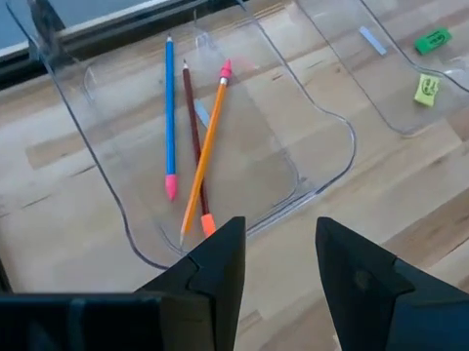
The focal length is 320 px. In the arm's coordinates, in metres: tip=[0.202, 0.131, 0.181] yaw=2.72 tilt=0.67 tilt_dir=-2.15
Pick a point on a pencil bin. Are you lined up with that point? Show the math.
Pencil bin: at (273, 169)
Going straight down, the gripper lands at: (242, 262)
Gap right in the picture ≈ 0.030 m
Gap up in the picture ≈ 0.095 m
Picture right, in the arm's axes = (cos(yaw), sin(yaw)) = (cos(2.72), sin(2.72)) = (-0.912, 0.409)
Picture up, in the arm's axes = (-sin(yaw), cos(yaw)) = (-0.409, -0.912)
Move = gap right × picture right + gap up × picture up = 0.030 × (-0.912, 0.409) + 0.095 × (-0.409, -0.912) = (-0.066, -0.074) m
Target = tip + move = (0.202, 0.131) + (-0.066, -0.074) = (0.136, 0.057) m
Distance to move = √((-0.066)² + (-0.074)²) = 0.099 m
Lined up (within 0.02 m)? 0.099 ≥ 0.02, so no
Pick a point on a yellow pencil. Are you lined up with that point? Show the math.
Yellow pencil: at (226, 72)
Going straight down, the gripper lands at: (242, 262)
Gap right in the picture ≈ -0.022 m
Gap up in the picture ≈ 0.197 m
Picture right, in the arm's axes = (cos(yaw), sin(yaw)) = (cos(2.72), sin(2.72)) = (-0.912, 0.409)
Picture up, in the arm's axes = (-sin(yaw), cos(yaw)) = (-0.409, -0.912)
Move = gap right × picture right + gap up × picture up = -0.022 × (-0.912, 0.409) + 0.197 × (-0.409, -0.912) = (-0.061, -0.189) m
Target = tip + move = (0.202, 0.131) + (-0.061, -0.189) = (0.141, -0.058) m
Distance to move = √((-0.061)² + (-0.189)²) = 0.199 m
Lined up (within 0.02 m)? 0.199 ≥ 0.02, so no
